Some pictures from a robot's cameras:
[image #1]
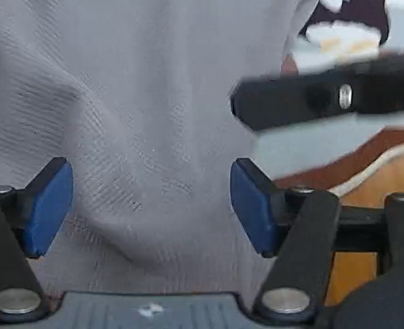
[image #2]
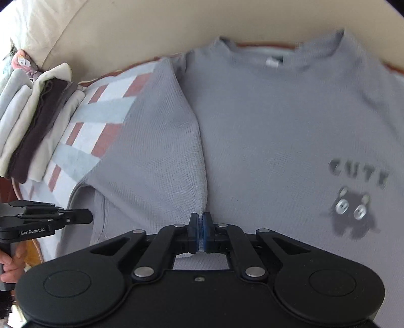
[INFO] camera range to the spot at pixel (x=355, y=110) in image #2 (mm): 134
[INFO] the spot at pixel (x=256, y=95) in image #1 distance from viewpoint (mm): 155
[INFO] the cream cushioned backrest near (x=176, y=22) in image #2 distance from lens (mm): 243
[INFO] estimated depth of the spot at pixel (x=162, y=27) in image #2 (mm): 261
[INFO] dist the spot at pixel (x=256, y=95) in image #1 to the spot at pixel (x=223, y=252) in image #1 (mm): 120
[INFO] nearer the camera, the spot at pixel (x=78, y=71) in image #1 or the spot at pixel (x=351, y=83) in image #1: spot at pixel (x=351, y=83) in image #1
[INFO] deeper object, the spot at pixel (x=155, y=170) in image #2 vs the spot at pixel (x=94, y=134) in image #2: spot at pixel (x=94, y=134) in image #2
